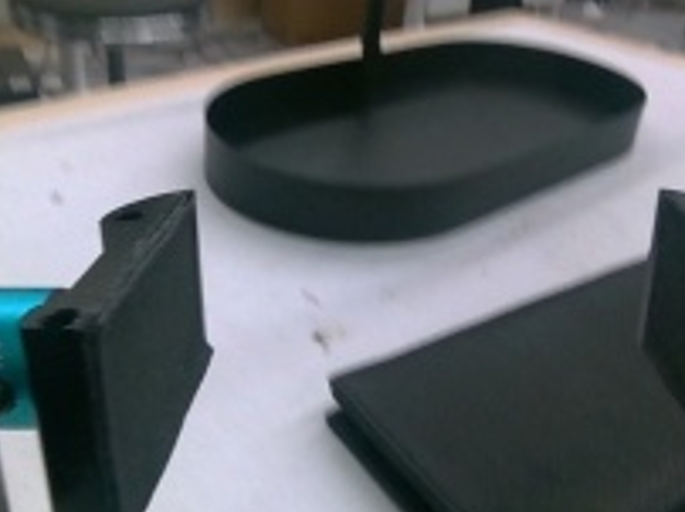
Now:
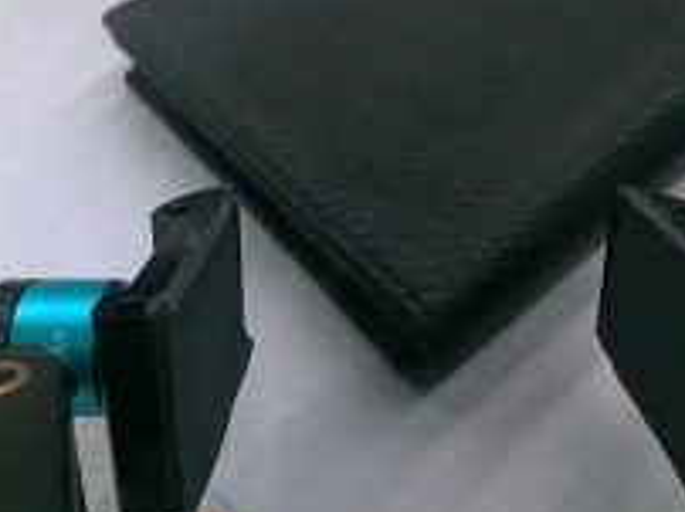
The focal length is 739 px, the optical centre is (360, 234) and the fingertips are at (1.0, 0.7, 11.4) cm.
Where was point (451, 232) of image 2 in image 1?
out of view
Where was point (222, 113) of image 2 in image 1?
[407, 451]
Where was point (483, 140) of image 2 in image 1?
[575, 496]
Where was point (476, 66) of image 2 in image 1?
[569, 445]
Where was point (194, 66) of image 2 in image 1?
[388, 418]
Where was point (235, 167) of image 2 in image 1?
[412, 491]
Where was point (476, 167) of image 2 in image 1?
out of view
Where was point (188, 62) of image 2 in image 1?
[384, 415]
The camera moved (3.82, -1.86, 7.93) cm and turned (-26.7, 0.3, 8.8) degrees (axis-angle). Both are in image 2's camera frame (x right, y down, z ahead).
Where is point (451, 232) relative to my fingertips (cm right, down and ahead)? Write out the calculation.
Match in image 1: out of view, so can't triangulate
Depth ≈ 11.5 cm
Right of the camera = (x - centre x) × depth / focal length = (451 - 360) × 11.5 / 739 = 1.4 cm
Down from the camera = (y - centre y) × depth / focal length = (232 - 234) × 11.5 / 739 = 0.0 cm
From the fingertips = (right, down, depth) - fingertips = (1.4, 0.0, 11.5) - (1.0, 0.7, 11.4) = (0.4, -0.7, 0.1) cm
Between the fingers? yes
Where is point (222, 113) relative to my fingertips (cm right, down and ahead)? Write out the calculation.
Match in image 1: (407, 451)
Lens distortion: small
With the camera's turn undone = (407, 451) rotated by (26.7, -0.3, -8.8) degrees = (407, 91)
Shift in x = 407 - 222 = 185 px
Pixels from centre = 407 - 360 = 47 px
Depth = (focal length × move right - pixels from centre × move ahead) / shift = (739 × 3.82 - 47 × 7.93) / 185 = (2822.98 - 372.71) / 185 = 2450.27 / 185 = 13.2 cm
Right of the camera = (x - centre x) × depth / focal length = (222 - 360) × 13.2 / 739 = -2.5 cm
Down from the camera = (y - centre y) × depth / focal length = (113 - 234) × 13.2 / 739 = -2.2 cm
From the fingertips = (right, down, depth) - fingertips = (-2.5, -2.2, 13.2) - (1.0, 0.7, 11.4) = (-3.5, -2.9, 1.8) cm
Between the fingers? no
